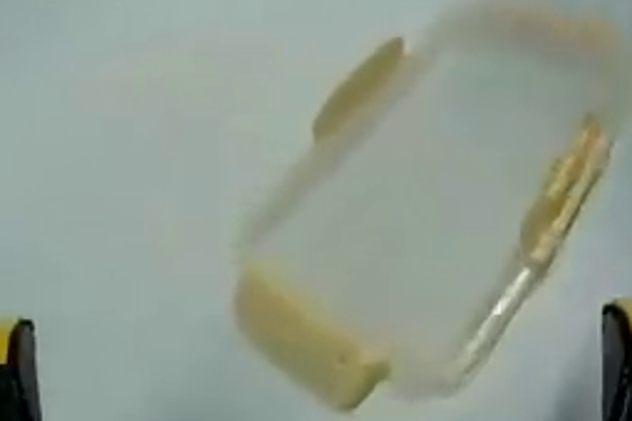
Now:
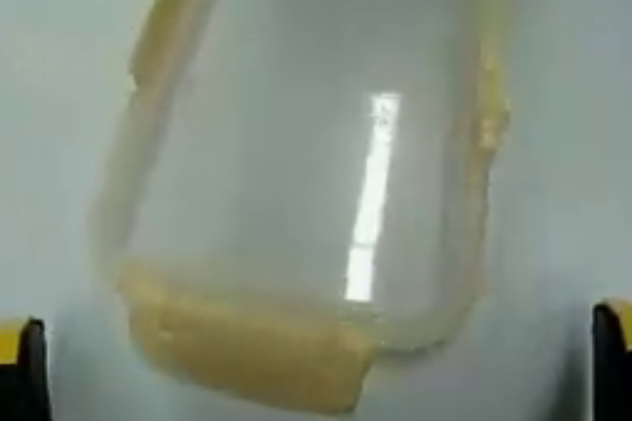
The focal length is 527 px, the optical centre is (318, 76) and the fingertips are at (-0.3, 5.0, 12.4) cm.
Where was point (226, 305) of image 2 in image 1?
[296, 298]
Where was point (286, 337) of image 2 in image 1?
[323, 333]
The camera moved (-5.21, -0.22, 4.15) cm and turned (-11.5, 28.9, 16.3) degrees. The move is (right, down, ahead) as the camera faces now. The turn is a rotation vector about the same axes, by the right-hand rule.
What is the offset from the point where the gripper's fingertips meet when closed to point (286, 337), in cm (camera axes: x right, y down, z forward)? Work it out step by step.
Same point in image 1: (323, 333)
Lens distortion: too large to triangulate
Estimated depth ≈ 12.0 cm
Right of the camera ≈ -0.8 cm
Down from the camera ≈ 6.6 cm
From the fingertips = (right, down, depth) - fingertips = (-0.8, 6.6, 12.0) - (-0.3, 5.0, 12.4) = (-0.5, 1.6, -0.4) cm
If I closed now, would that point be between the fingertips? maybe
